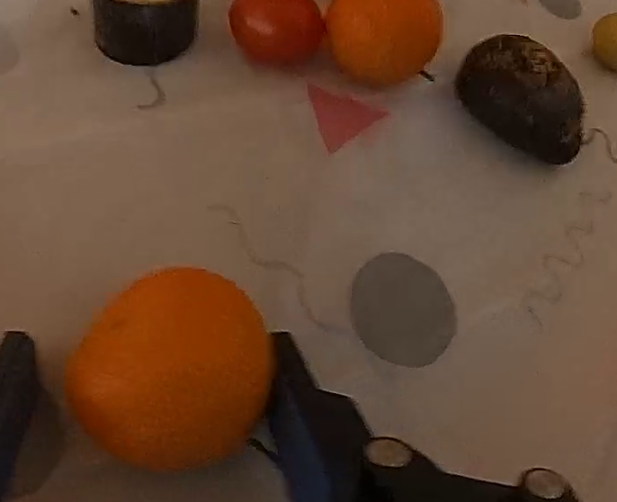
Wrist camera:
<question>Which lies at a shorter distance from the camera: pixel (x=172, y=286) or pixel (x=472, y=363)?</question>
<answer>pixel (x=172, y=286)</answer>
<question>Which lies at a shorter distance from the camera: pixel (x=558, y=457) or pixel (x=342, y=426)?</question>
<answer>pixel (x=342, y=426)</answer>
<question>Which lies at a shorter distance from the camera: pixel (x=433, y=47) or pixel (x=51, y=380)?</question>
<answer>pixel (x=51, y=380)</answer>
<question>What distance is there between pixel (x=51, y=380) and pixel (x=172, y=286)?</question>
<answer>4.2 cm</answer>
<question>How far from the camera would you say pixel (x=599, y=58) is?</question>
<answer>21.6 cm</answer>
